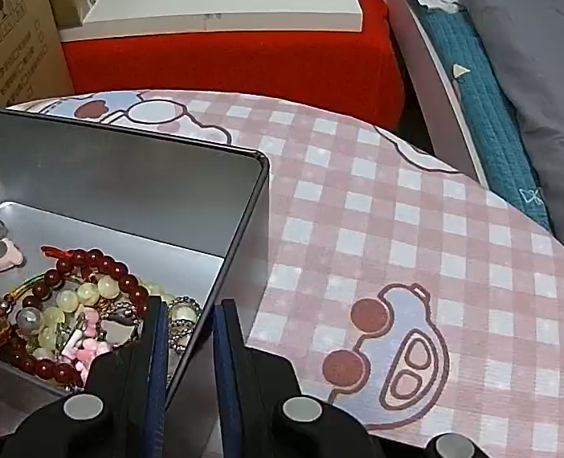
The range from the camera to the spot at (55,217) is 9 inches.
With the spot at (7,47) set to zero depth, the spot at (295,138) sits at -18 inches.
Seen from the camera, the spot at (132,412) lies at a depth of 3 inches.
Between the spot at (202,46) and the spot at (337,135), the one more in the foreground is the spot at (337,135).
